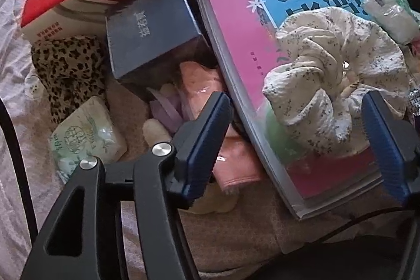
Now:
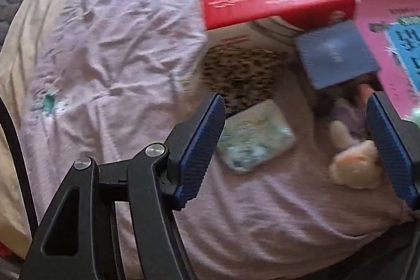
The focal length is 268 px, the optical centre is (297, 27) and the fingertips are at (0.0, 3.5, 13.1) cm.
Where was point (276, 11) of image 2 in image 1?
out of view
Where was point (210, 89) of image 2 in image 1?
[47, 92]
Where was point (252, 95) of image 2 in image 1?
[82, 92]
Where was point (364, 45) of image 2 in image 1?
[181, 5]
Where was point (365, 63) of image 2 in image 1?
[178, 31]
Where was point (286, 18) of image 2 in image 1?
out of view
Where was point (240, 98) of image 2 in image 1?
[72, 99]
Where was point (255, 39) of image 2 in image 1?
[68, 25]
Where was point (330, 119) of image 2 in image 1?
[149, 117]
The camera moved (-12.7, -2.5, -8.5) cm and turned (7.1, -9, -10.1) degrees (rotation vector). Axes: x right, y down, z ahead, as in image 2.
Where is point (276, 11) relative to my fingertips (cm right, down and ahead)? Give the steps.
Same point in image 1: out of view, so can't triangulate
Estimated depth ~ 28.6 cm
Right of the camera = (x - centre x) * depth / focal length = (276 - 297) * 28.6 / 268 = -2.2 cm
Down from the camera = (y - centre y) * depth / focal length = (11 - 27) * 28.6 / 268 = -1.7 cm
From the fingertips = (right, down, depth) - fingertips = (-2.2, -1.7, 28.6) - (0.0, 3.5, 13.1) = (-2.2, -5.2, 15.5) cm
Between the fingers? no
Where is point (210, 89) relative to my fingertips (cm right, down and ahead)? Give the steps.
Same point in image 1: (47, 92)
Lens distortion: too large to triangulate
Estimated depth ~ 28.1 cm
Right of the camera ~ -9.7 cm
Down from the camera ~ 6.9 cm
From the fingertips = (right, down, depth) - fingertips = (-9.7, 6.9, 28.1) - (0.0, 3.5, 13.1) = (-9.7, 3.4, 15.0) cm
Between the fingers? no
